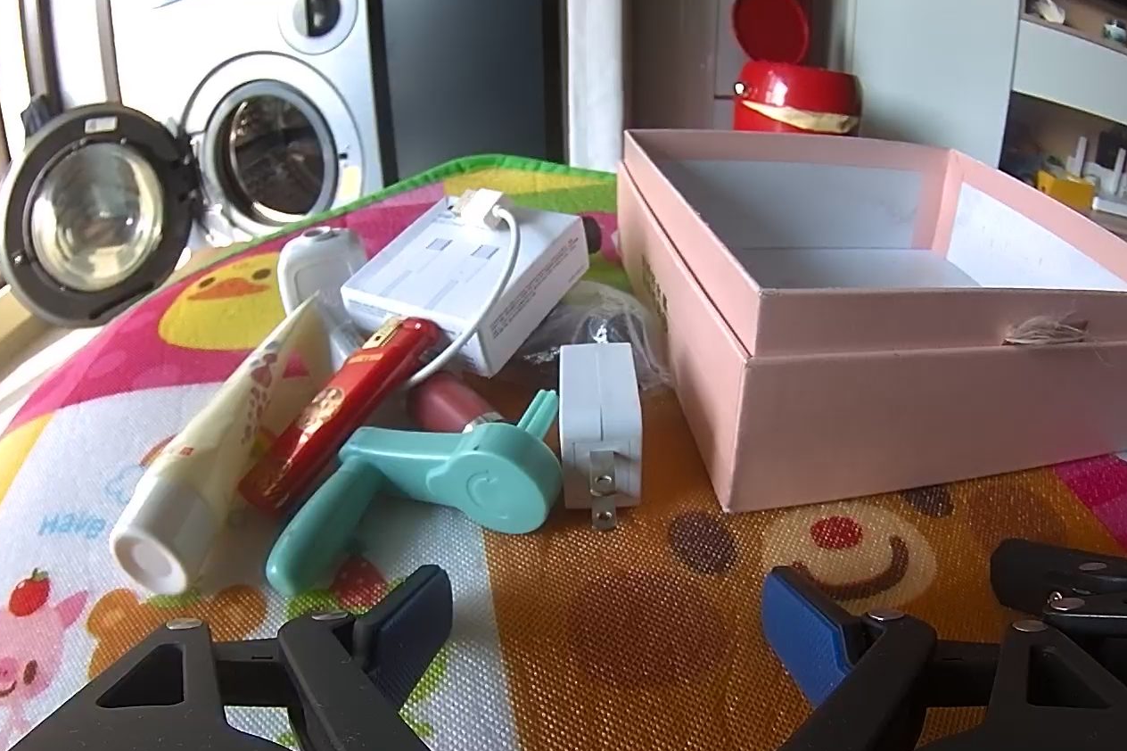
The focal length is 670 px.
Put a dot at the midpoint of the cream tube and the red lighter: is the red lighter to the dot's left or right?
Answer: Right.
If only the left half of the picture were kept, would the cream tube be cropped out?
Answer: No.
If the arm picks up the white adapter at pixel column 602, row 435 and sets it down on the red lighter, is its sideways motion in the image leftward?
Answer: Yes.
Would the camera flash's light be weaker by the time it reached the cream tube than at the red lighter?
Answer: No.
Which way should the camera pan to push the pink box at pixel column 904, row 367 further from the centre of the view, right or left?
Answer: Left.
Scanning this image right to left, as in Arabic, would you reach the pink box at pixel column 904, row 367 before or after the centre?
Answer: Before.
